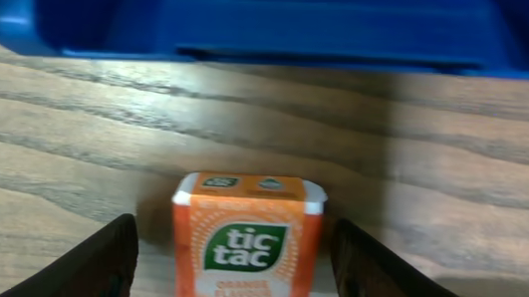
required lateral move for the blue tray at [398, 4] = Right.
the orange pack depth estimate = 8cm.
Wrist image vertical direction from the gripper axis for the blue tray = Up.
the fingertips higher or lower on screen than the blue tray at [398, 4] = Lower.
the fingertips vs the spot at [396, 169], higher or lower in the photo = Lower.
